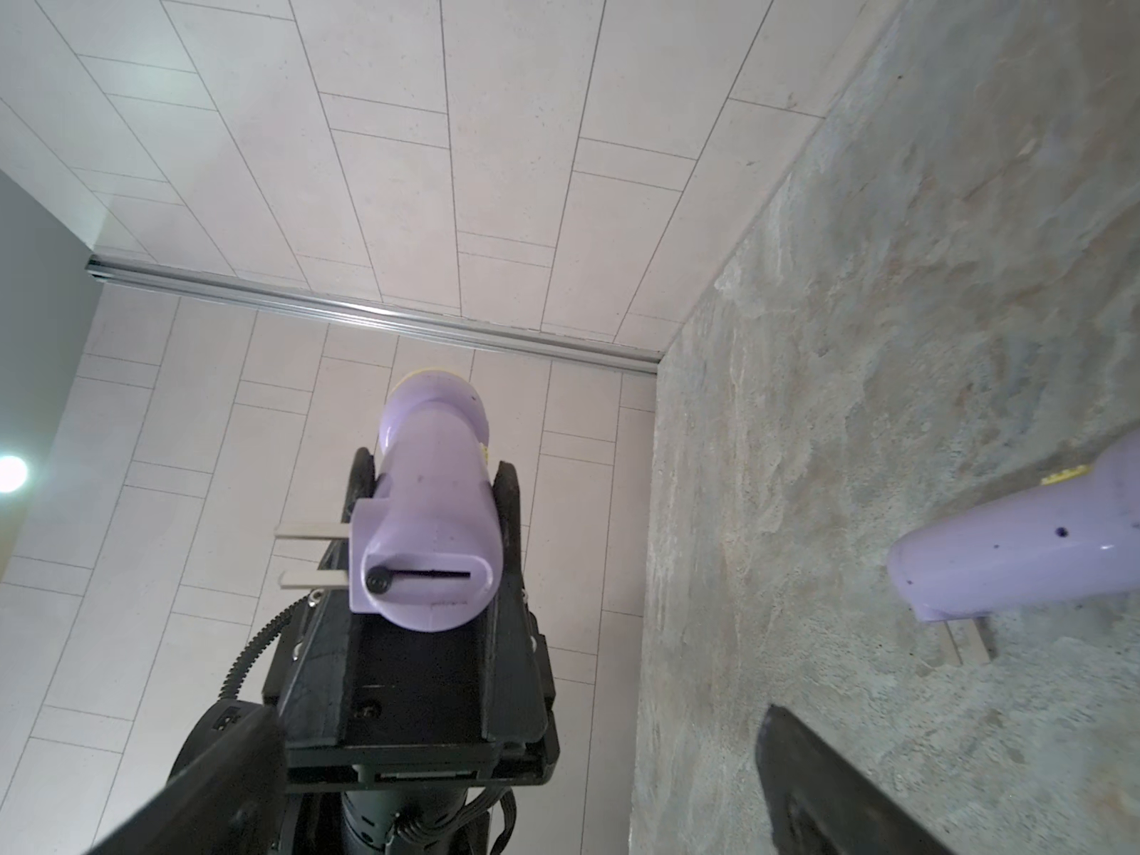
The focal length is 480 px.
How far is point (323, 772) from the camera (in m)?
0.159
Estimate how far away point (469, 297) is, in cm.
75.4
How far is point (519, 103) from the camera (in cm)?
45.8
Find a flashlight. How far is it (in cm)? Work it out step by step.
Pixel: (437, 474)
Edge pixels: (360, 501), (494, 501)
Span in pixels = 494 - 360 = 134 px
True span ≈ 3.6 cm
Distance = focal length * true span / span in pixels = 480 * 3.6 / 134 = 12.9 cm
